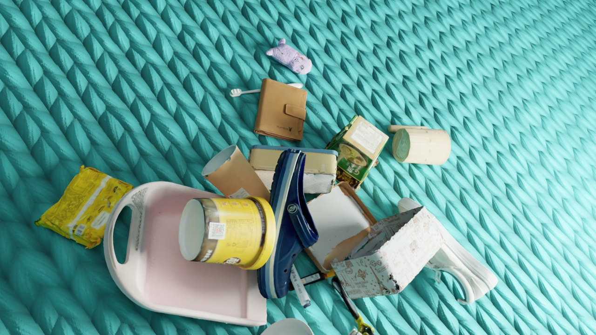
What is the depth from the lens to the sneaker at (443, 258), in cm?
86.3
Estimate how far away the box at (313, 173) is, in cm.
82.1
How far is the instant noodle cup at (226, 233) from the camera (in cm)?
66.3
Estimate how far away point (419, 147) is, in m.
0.951
